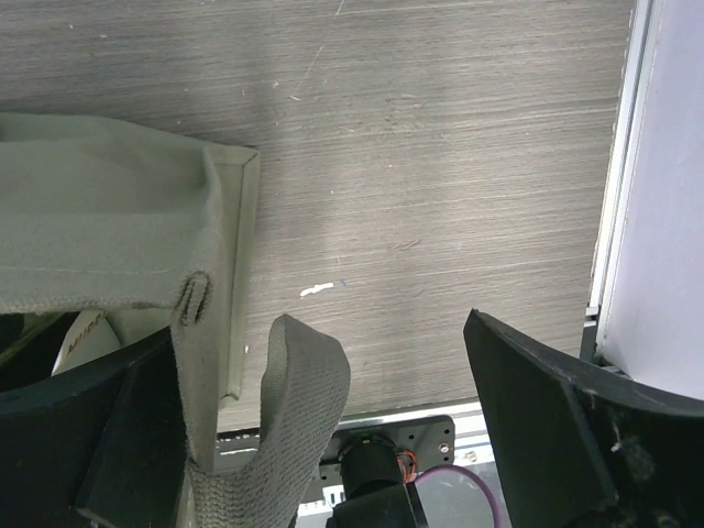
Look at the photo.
(1) what's the gap in depth from the spot at pixel <612, 389> to the spot at pixel <29, 106>
Use cm. Return JSON.
Solution: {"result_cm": 24.2}
(2) what's the gap in depth from the spot at pixel <394, 24> to the spot at pixel <589, 194>
Use cm. Return JSON.
Solution: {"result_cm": 7.1}
(3) what's the gap in depth from the spot at pixel <122, 103> to the spot at pixel <549, 333>
Use cm. Return JSON.
Solution: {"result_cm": 12.7}
(4) What's the depth to the spot at pixel <50, 92>, in cm? Return JSON.
Solution: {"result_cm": 32.1}
